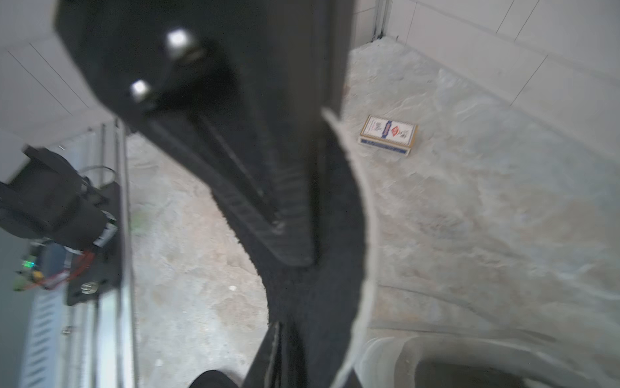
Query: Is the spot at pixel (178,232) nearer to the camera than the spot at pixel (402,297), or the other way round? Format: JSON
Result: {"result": "spot at pixel (402,297)"}
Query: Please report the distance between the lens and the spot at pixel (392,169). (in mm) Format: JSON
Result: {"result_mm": 384}
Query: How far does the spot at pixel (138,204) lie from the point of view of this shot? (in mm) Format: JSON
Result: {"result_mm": 386}
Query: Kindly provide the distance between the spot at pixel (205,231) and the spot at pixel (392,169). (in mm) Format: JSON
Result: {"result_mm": 322}
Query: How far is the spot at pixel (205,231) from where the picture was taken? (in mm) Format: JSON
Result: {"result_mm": 345}
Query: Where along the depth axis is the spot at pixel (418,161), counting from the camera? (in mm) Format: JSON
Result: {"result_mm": 390}
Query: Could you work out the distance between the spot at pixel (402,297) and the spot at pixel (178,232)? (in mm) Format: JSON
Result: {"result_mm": 340}
